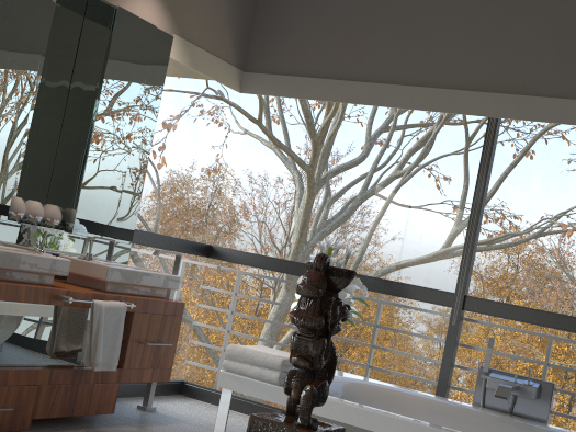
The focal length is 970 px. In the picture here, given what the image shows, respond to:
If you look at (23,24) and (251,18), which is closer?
(23,24)

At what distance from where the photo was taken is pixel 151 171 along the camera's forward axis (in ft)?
26.8

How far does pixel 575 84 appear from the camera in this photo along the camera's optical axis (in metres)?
5.93

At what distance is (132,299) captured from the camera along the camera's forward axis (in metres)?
5.28

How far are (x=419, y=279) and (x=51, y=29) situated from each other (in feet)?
12.9

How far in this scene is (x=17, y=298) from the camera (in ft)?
14.6

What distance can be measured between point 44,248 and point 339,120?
47.8 ft

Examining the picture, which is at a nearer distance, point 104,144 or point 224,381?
point 224,381

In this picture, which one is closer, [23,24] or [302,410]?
[302,410]

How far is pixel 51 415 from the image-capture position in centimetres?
480

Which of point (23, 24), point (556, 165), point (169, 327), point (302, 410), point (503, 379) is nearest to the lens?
point (302, 410)

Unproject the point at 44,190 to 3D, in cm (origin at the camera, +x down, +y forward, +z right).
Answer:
(-15, 552, -141)

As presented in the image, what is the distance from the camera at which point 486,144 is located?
612cm

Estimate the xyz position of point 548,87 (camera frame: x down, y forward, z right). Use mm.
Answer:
(-770, 5991, 1541)

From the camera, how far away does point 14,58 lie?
4.82 m

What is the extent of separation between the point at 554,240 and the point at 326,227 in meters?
12.4

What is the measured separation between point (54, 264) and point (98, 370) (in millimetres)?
618

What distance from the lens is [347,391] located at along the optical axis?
5316mm

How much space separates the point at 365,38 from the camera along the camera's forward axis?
655cm

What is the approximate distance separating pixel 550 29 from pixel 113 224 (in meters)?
2.87

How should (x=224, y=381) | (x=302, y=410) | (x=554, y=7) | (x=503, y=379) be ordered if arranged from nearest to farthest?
(x=302, y=410) < (x=224, y=381) < (x=503, y=379) < (x=554, y=7)

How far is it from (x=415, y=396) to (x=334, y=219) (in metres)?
16.4

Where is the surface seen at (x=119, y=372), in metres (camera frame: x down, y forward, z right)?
(0.86, 5.27, -0.93)
